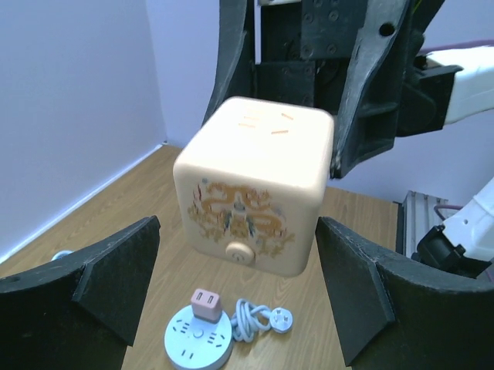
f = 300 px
1. In the camera image, which side of the pink plug block near [206, 304], left or right, is the one nearer the gripper?
Options: right | left
right
2. Suppose the picture is rotated 180 degrees. Which side of the gripper would the round white socket hub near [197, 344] then be on, left or right?
Options: right | left
right
